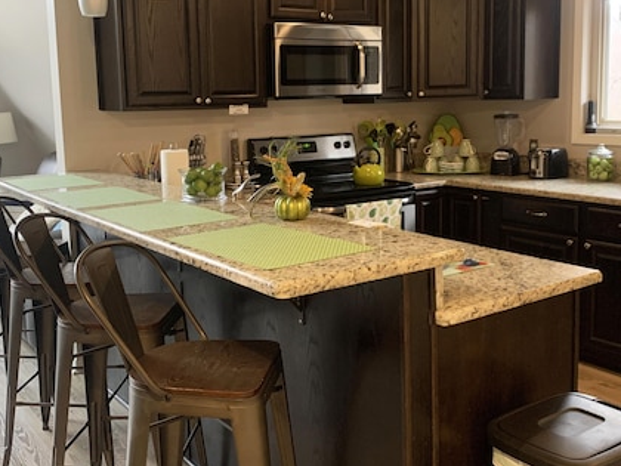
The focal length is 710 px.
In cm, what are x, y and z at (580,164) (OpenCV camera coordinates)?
(165, -42, 436)

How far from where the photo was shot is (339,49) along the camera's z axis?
4222mm

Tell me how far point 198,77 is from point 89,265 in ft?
7.41

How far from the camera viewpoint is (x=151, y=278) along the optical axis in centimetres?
289

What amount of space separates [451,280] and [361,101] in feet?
9.06

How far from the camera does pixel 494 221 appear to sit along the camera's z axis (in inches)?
164

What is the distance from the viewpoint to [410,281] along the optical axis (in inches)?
66.0

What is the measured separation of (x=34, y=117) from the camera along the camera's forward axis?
5.99 m

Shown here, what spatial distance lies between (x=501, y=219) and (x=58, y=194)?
8.08 ft

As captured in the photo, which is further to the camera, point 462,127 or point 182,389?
point 462,127

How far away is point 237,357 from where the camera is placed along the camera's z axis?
5.94 feet

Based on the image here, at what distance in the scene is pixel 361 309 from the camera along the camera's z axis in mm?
1811

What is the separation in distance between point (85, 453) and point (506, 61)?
3228mm

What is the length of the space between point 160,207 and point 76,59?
5.34 feet

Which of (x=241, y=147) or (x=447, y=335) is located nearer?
(x=447, y=335)

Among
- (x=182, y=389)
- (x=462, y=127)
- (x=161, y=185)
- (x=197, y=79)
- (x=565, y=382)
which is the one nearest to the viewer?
(x=182, y=389)

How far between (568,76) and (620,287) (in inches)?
58.4

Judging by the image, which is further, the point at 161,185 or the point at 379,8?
the point at 379,8

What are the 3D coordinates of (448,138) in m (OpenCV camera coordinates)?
(0.98, -0.67, 5.01)

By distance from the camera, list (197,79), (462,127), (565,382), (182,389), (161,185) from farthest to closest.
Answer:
(462,127), (197,79), (161,185), (565,382), (182,389)

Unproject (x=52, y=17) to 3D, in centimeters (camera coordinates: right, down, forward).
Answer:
(-136, -114, 363)

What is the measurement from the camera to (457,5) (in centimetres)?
447

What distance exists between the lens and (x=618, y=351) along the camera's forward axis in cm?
363
